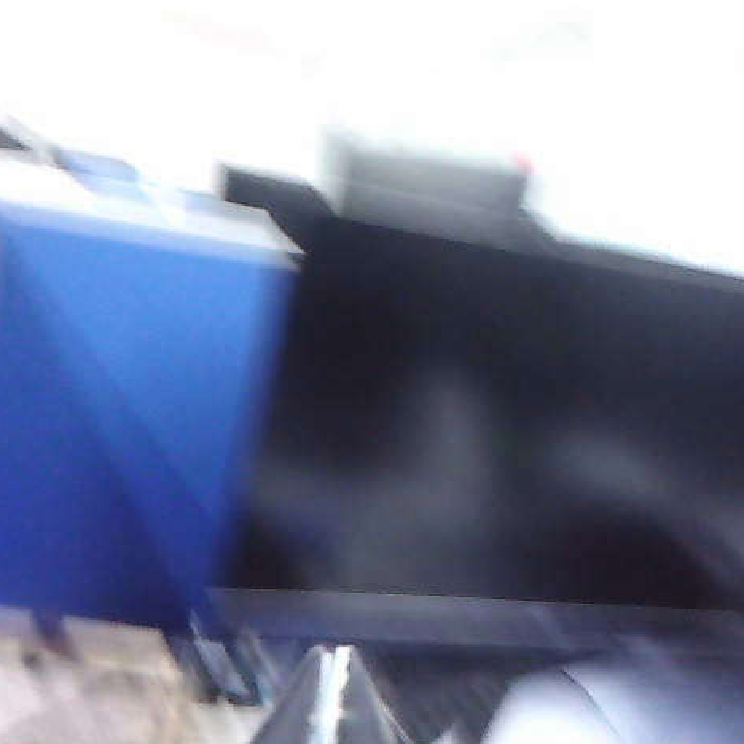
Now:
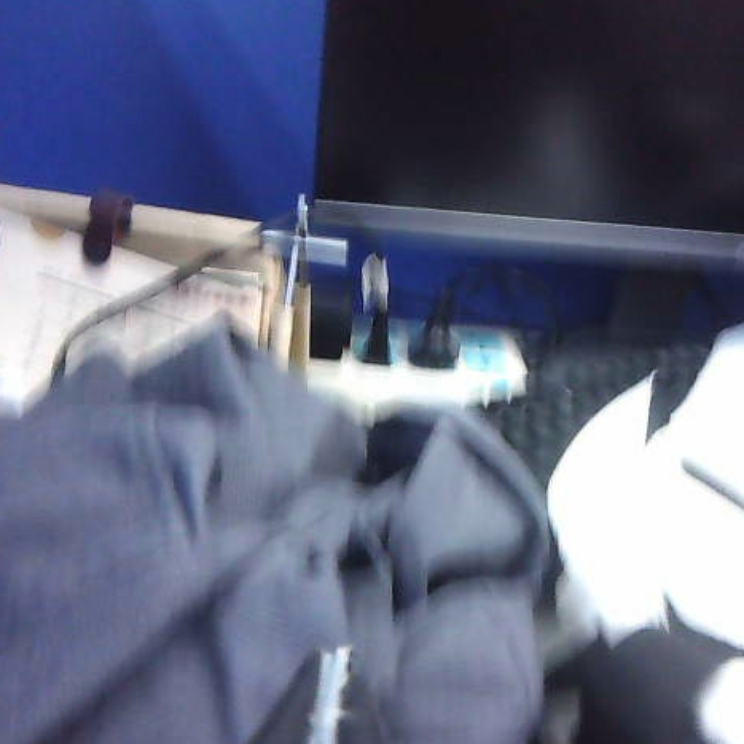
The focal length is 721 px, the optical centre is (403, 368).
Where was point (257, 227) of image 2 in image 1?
[158, 634]
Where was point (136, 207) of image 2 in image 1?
[67, 621]
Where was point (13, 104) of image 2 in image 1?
out of view
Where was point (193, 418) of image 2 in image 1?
out of view
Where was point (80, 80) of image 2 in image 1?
[28, 466]
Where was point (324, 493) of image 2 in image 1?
out of view
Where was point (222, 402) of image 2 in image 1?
out of view
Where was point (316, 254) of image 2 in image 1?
[203, 653]
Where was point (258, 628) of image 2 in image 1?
out of view
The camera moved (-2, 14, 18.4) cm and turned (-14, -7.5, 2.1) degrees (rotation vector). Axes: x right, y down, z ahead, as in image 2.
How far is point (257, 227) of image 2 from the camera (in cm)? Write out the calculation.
Match in image 1: (158, 634)
Lens distortion: small
With the camera's turn undone = (158, 634) rotated by (14, 7.5, -2.1) degrees = (276, 448)
Shift in y = 448 − 227 = 221 px
Pixels from centre = 448 − 368 = 80 px
Depth = (focal length × move down − pixels from centre × move ahead) / shift = (721 × 14 − 80 × 18.4) / 221 = (10094 − 1472) / 221 = 8622 / 221 = 39.0 cm
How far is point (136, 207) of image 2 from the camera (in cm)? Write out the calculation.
Match in image 1: (67, 621)
Lens distortion: small
With the camera's turn undone = (67, 621) rotated by (14, 7.5, -2.1) degrees = (196, 437)
Shift in y = 437 − 207 = 230 px
Pixels from centre = 437 − 368 = 69 px
Depth = (focal length × move down − pixels from centre × move ahead) / shift = (721 × 14 − 69 × 18.4) / 230 = (10094 − 1269.6) / 230 = 8824.4 / 230 = 38.4 cm
